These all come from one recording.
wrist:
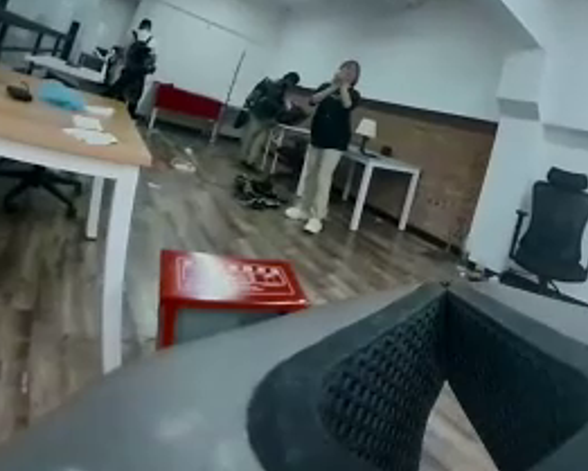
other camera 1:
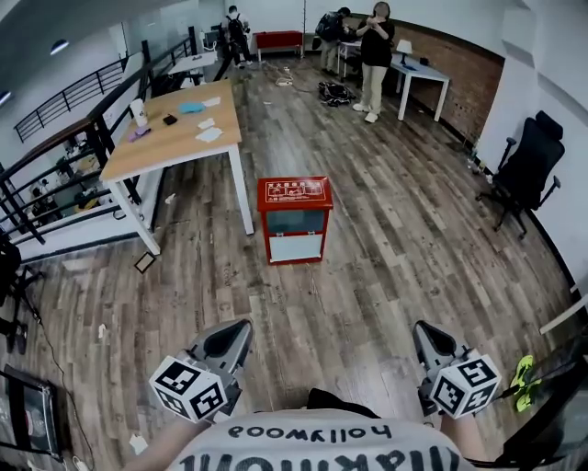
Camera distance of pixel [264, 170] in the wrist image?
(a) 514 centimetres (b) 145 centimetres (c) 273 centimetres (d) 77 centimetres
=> (a) 514 centimetres
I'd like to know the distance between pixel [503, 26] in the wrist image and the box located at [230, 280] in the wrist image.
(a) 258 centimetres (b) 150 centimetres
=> (a) 258 centimetres
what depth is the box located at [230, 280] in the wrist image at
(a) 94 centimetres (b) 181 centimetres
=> (a) 94 centimetres
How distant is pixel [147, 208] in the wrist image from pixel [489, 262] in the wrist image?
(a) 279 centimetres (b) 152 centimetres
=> (a) 279 centimetres
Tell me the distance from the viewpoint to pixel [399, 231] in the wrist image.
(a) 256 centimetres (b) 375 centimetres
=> (b) 375 centimetres
